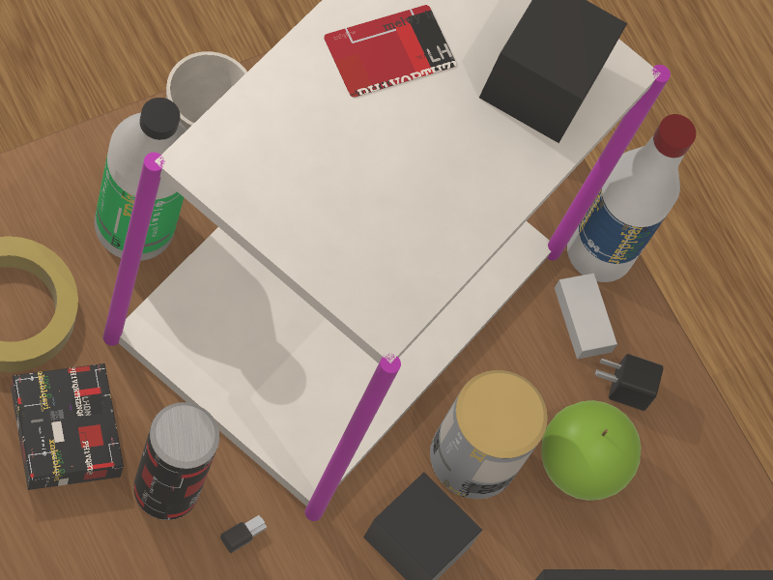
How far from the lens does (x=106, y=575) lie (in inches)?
79.52

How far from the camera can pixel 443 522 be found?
80.26 inches

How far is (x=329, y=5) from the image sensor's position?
6.161 feet

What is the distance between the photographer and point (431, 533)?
2033 millimetres

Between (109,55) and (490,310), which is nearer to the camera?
(490,310)

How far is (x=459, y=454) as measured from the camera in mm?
2037

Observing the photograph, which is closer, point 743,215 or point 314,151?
point 314,151

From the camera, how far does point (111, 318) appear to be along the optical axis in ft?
6.72

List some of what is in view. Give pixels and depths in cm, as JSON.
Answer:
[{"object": "card", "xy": [389, 50], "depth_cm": 187.1}, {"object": "bottle", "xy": [126, 176], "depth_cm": 200.1}]

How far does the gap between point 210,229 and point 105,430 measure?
0.703 feet

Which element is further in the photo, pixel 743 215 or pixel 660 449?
pixel 743 215

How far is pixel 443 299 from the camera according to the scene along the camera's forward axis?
5.911 feet

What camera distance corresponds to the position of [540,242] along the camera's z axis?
86.32 inches

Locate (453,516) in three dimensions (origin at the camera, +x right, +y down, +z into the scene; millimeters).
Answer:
(54, 181, 2042)

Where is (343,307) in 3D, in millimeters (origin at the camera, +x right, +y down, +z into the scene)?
(-30, 12, 1784)

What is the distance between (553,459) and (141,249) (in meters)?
0.39

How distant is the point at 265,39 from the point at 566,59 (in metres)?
1.26

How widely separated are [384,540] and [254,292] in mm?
239
